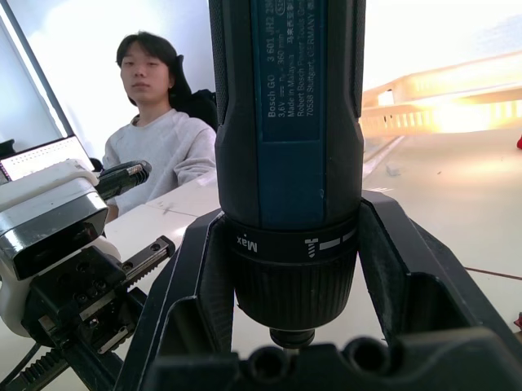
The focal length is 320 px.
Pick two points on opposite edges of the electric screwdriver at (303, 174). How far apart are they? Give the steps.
Physical span ≈ 3.4 cm
Opposite edges: (218, 174), (361, 174)
Apparent span = 361 − 218 = 143 px
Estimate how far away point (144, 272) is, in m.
0.180
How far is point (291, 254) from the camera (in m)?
0.075
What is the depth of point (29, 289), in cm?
14.6
